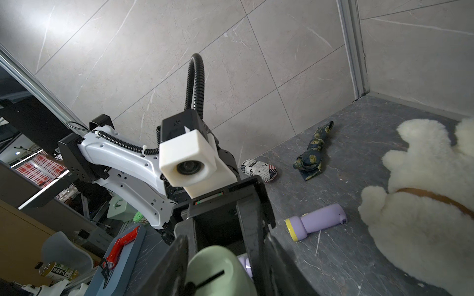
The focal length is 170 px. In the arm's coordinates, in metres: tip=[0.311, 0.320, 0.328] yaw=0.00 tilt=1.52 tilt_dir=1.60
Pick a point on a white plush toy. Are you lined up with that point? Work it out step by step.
White plush toy: at (420, 229)
Where the gripper would land if lowered vertically: (253, 271)
Error right in the image ~ 0.169 m
Error up in the image ~ 0.082 m
Image right, in the arm's axes = (cos(yaw), sin(yaw)) = (cos(0.00), sin(0.00)) = (1.000, 0.000)
Image up, in the arm's axes = (-sin(yaw), cos(yaw)) = (0.000, 1.000)
Move = error right * image right + error up * image up = 0.169 * (1.000, 0.000) + 0.082 * (0.000, 1.000) = (0.169, 0.082) m
Target = tip + move = (0.311, 0.320) + (0.169, 0.082) = (0.480, 0.402) m
Length of the move = sqrt(0.169**2 + 0.082**2) = 0.188 m
Lined up (within 0.02 m)? 0.188 >= 0.02, so no
